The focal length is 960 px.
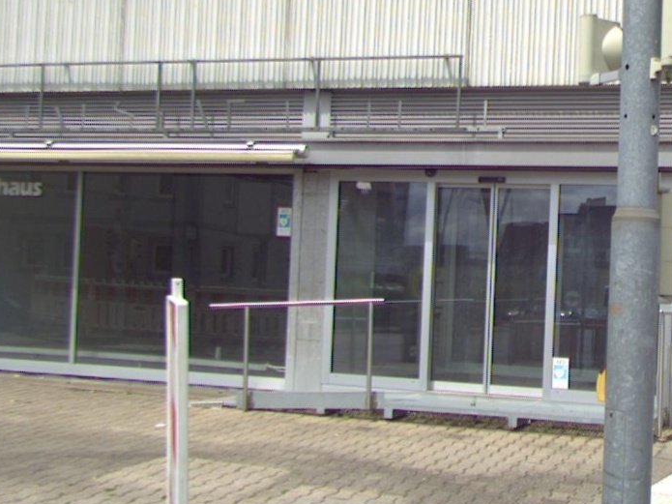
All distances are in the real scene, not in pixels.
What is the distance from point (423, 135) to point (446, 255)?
3.94 ft

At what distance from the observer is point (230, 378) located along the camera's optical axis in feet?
34.9

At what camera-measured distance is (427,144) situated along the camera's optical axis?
30.8 feet

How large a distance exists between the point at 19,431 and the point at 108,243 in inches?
326

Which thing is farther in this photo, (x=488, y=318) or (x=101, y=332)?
(x=101, y=332)

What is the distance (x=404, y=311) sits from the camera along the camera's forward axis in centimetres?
977

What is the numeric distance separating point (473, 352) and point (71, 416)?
590cm

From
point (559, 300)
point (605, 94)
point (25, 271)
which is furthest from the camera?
point (559, 300)

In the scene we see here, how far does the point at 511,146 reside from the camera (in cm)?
898

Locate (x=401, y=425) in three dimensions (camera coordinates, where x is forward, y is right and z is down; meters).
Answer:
(8.32, 0.58, 1.43)

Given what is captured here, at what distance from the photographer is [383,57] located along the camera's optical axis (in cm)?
987

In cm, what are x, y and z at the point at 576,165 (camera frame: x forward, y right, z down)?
(899, 230, -80)

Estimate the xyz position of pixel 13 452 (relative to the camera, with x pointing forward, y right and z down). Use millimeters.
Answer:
(7303, -2170, 1346)

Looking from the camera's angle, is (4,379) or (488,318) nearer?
(488,318)

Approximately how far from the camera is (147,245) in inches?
671

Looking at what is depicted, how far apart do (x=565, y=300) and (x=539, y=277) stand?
27931mm

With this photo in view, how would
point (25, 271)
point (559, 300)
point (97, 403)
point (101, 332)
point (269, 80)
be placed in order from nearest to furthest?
point (97, 403), point (269, 80), point (25, 271), point (101, 332), point (559, 300)

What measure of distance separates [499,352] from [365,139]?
2411mm

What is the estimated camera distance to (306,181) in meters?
10.3

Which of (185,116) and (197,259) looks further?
(197,259)

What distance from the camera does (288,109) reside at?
10378 mm

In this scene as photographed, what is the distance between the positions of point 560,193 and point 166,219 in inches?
328

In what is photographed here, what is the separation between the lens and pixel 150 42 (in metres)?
11.1
